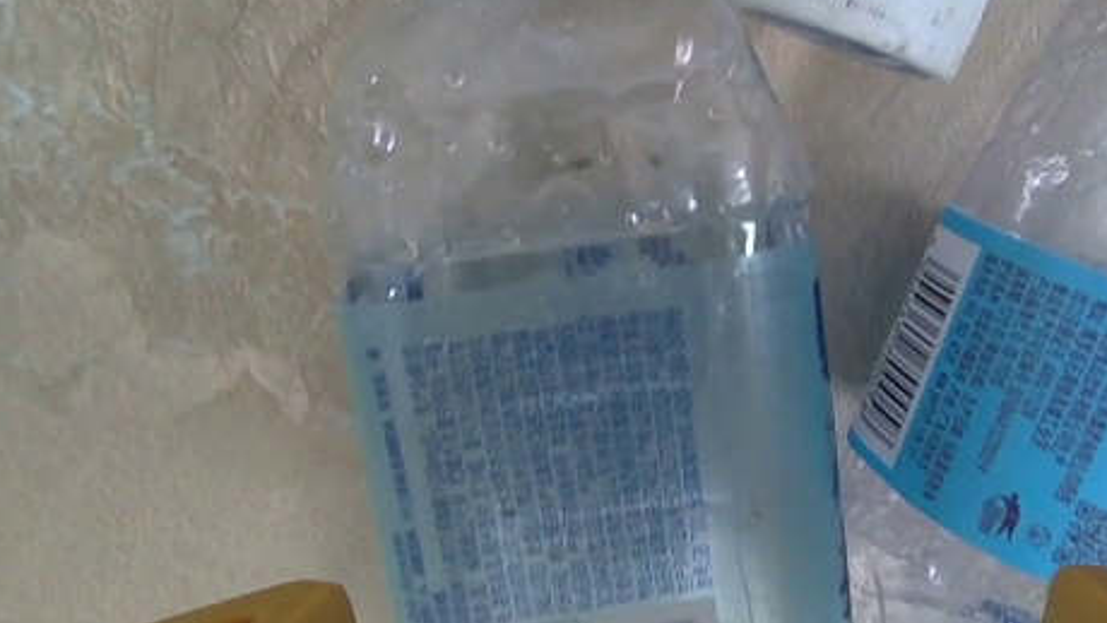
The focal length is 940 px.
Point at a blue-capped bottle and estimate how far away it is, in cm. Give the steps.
Pixel: (588, 349)
Edge pixels: (345, 299), (814, 255)
Apparent size = √((814 - 345)² + (299 - 255)²) = 471 px
Physical size ≈ 5.1 cm
Distance from the camera = focal length × physical size / apparent size = 940 × 5.1 / 471 = 10.2 cm
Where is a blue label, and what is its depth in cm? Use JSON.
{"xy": [1074, 419], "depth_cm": 10.9}
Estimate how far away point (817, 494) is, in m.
0.11
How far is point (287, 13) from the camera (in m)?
0.14
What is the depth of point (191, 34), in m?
0.14
